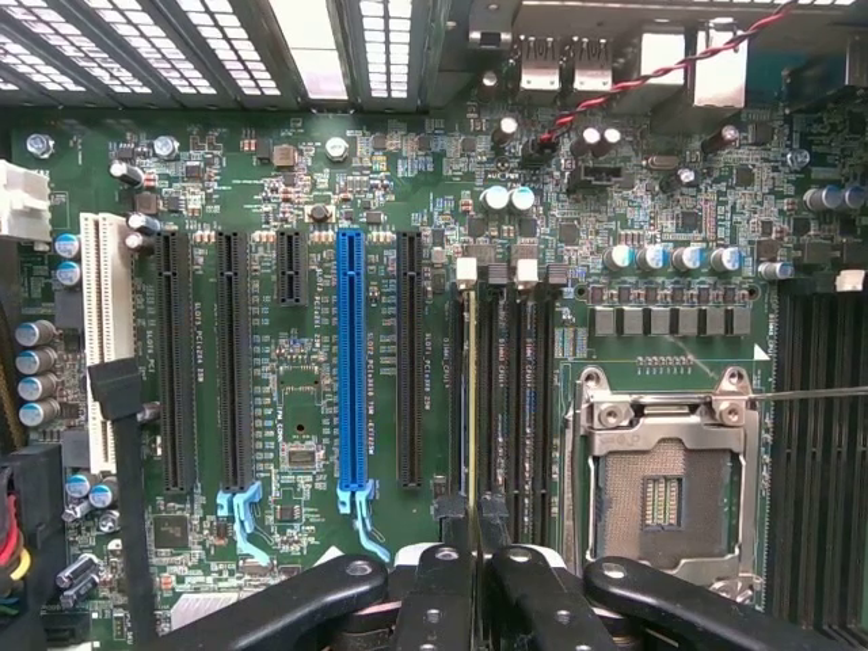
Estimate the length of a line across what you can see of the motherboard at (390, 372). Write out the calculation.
Physical size ~ 26.6 cm
Edges: (31, 381), (771, 363)
Size in the image = sqrt((771 - 31)**2 + (381 - 363)**2) = 740 px
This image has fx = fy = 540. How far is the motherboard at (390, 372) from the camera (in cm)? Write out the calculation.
Distance from the camera = focal length * physical size / size in the image = 540 * 26.6 / 740 = 19.4 cm
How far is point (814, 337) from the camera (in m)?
0.198
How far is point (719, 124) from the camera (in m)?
0.183
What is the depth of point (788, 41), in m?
0.174
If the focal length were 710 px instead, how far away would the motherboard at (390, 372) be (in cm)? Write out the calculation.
Distance from the camera = focal length * physical size / size in the image = 710 * 26.6 / 740 = 25.5 cm
